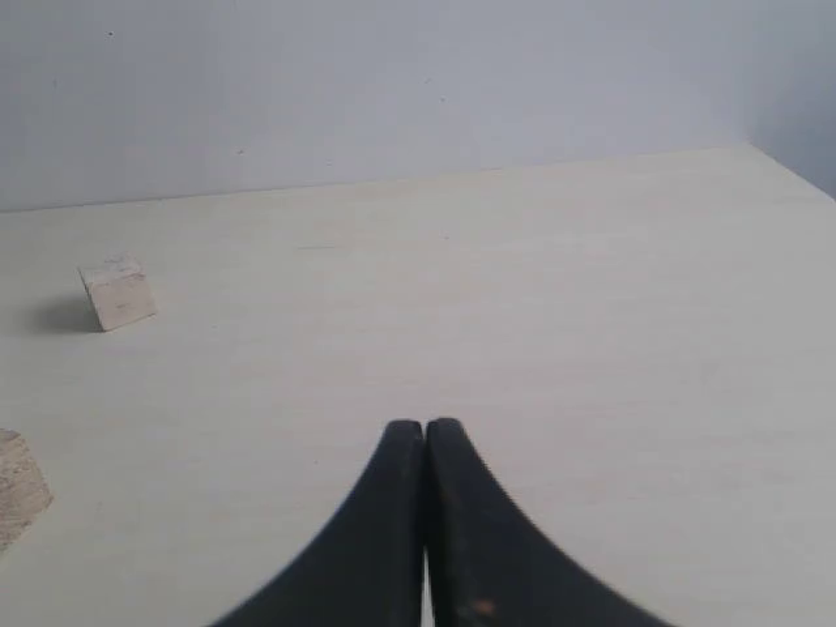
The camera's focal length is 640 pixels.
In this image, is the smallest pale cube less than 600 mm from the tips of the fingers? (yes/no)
Yes

